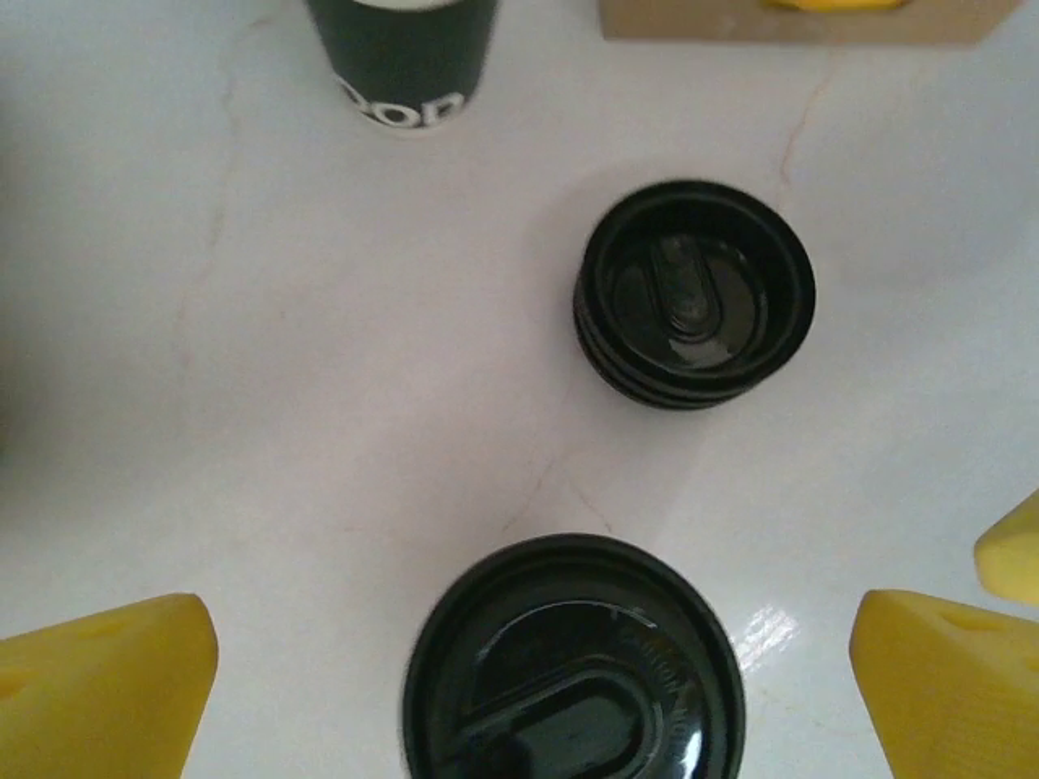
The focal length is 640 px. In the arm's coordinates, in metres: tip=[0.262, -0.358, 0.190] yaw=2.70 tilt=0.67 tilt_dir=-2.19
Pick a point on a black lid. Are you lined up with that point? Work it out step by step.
Black lid: at (572, 661)
Where the gripper would land, going straight down: (493, 584)
Offset right in the picture ≈ 0.019 m
Offset up in the picture ≈ -0.019 m
Picture right, in the arm's axes = (cos(yaw), sin(yaw)) = (cos(2.70), sin(2.70)) = (-0.904, 0.427)
Picture up, in the arm's axes = (-sin(yaw), cos(yaw)) = (-0.427, -0.904)
Move = offset right × picture right + offset up × picture up = 0.019 × (-0.904, 0.427) + (-0.019) × (-0.427, -0.904) = (-0.009, 0.025) m
Goal = tip + move = (0.262, -0.358) + (-0.009, 0.025) = (0.253, -0.333) m
Length of the move = √((-0.009)² + 0.025²) = 0.027 m
Lined up (within 0.02 m)? 0.027 ≥ 0.02, so no
